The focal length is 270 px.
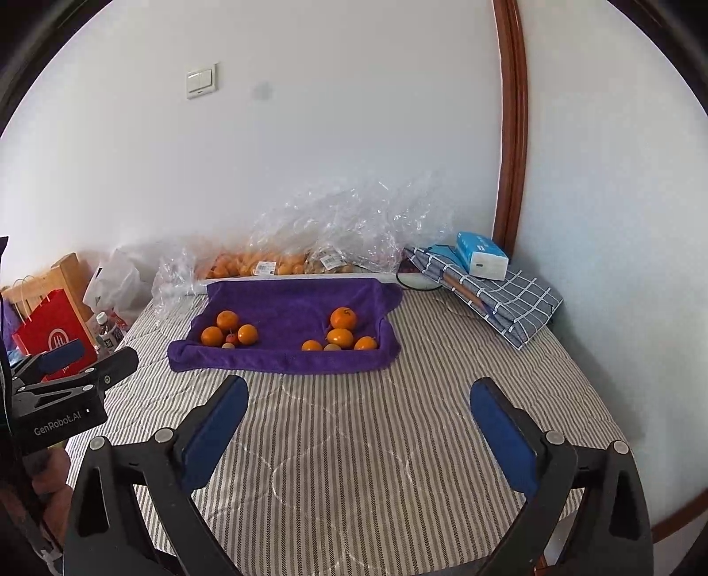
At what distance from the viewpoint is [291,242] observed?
0.641 m

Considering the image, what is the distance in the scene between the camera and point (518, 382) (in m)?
0.355

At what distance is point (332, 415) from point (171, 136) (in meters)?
0.752

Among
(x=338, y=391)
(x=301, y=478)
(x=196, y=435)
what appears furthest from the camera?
(x=338, y=391)

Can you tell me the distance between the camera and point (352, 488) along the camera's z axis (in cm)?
24.5

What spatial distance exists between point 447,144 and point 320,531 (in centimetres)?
78.4

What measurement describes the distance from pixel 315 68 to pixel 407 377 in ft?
2.237

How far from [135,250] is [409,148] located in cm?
85.7

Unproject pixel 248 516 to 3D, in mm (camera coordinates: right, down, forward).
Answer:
(-119, 230, 205)

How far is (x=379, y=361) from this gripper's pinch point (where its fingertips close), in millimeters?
257

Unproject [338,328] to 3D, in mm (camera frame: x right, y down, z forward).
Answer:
(-33, 42, 422)

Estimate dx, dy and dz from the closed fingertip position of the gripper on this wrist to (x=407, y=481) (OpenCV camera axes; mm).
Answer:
(51, 161, 121)

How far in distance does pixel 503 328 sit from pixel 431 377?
0.565 feet

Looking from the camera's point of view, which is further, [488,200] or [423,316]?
[488,200]

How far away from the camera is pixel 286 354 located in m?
0.374

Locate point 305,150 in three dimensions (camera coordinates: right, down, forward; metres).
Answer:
(-0.129, -0.357, 0.570)

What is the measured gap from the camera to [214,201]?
0.604 metres

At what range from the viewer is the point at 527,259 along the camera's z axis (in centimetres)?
63.5

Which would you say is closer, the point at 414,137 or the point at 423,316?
the point at 423,316

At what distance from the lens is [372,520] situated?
21.3 cm

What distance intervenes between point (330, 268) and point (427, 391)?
1.132 feet

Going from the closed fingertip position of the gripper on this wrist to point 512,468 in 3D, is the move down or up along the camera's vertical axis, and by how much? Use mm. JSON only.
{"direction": "down", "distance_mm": 20}

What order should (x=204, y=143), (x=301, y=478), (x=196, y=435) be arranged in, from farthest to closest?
1. (x=204, y=143)
2. (x=301, y=478)
3. (x=196, y=435)

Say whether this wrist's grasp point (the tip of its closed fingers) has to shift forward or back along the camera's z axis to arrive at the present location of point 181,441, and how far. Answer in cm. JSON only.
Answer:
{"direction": "back", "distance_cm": 6.6}

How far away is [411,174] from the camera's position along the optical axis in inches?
24.61

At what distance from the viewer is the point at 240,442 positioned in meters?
0.283

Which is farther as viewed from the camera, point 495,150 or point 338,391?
point 495,150
